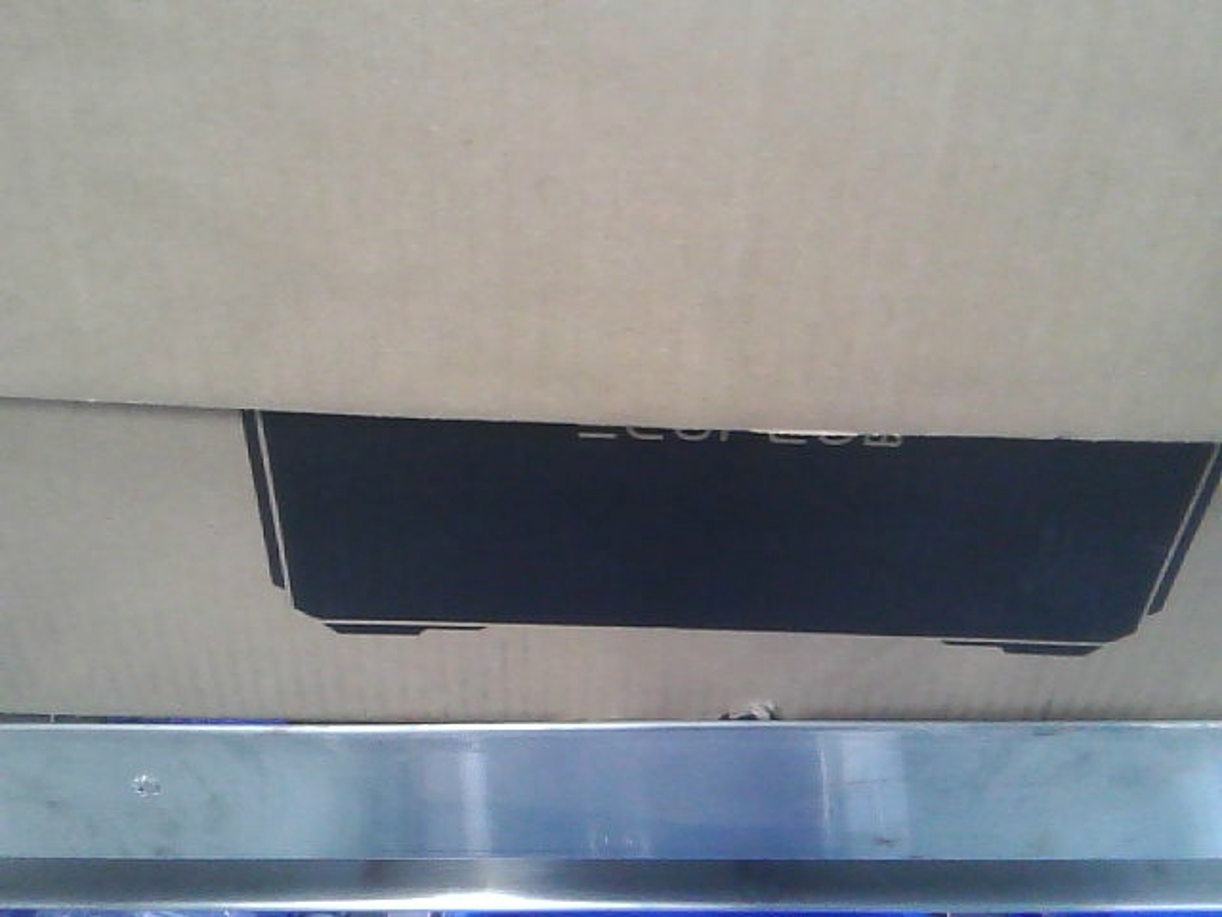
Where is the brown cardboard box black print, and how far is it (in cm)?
(382, 421), 24.0 cm
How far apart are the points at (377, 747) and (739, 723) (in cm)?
11.4
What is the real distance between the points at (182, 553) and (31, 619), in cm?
5.6
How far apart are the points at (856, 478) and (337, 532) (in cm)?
14.0
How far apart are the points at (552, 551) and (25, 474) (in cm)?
14.0
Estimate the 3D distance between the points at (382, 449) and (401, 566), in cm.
3.8
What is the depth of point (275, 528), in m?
0.256
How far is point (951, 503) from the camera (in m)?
0.253
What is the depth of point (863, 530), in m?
0.257
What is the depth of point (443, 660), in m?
0.281
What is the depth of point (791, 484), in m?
0.249
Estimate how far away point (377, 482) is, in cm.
24.8
